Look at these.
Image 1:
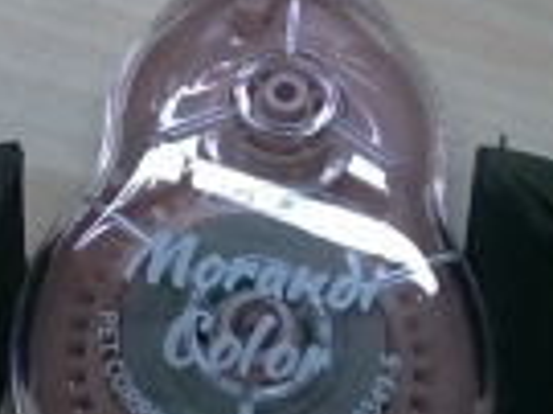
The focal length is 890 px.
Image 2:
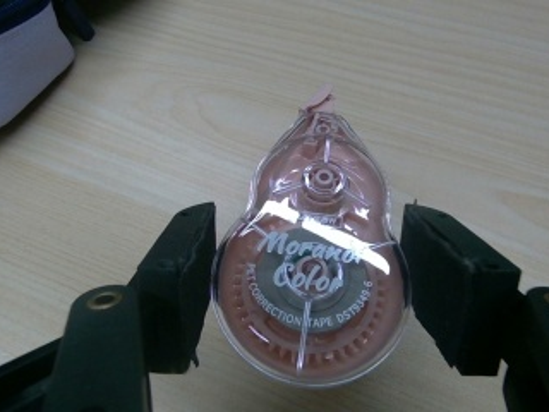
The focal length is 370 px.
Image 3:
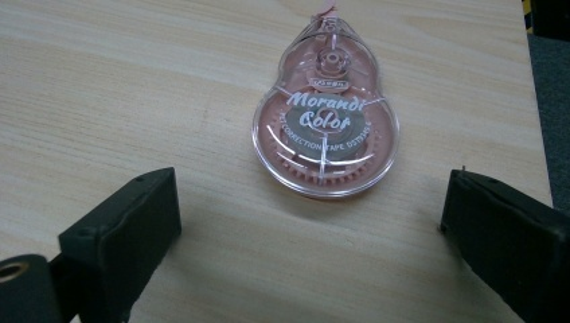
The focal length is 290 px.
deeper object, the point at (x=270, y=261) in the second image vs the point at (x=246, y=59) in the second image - The point at (x=246, y=59) in the second image
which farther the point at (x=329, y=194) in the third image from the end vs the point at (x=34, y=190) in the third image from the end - The point at (x=34, y=190) in the third image from the end
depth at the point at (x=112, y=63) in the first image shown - 12.7 cm
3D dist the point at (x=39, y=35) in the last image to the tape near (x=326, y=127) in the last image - 15.4 cm
